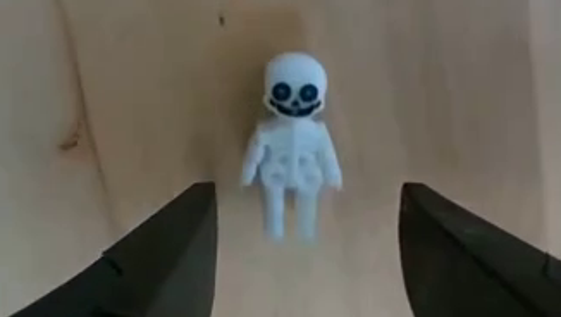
estimated 3D distance, the tiny white skeleton located at x=293, y=142 to the spot at x=164, y=2	0.036 m.
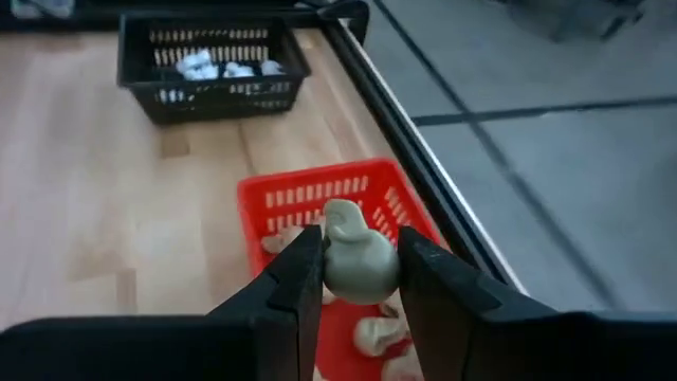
estimated 3D distance, the spot at x=261, y=235 to the spot at x=660, y=109	2.983 m.
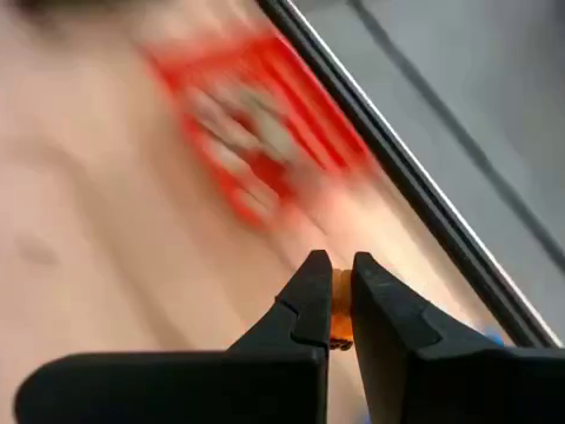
estimated 3D distance, the spot at x=93, y=276 to the spot at x=478, y=157	1.631 m.
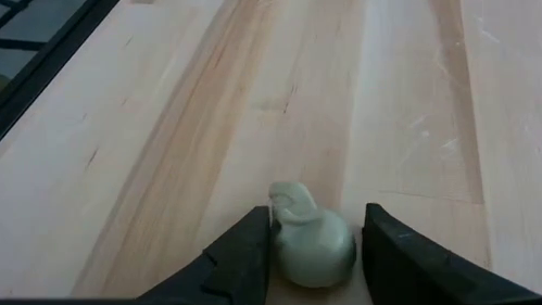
estimated 3D distance, the beige-grey trinket located at x=311, y=243 to the worktop located at x=433, y=93	0.087 m.
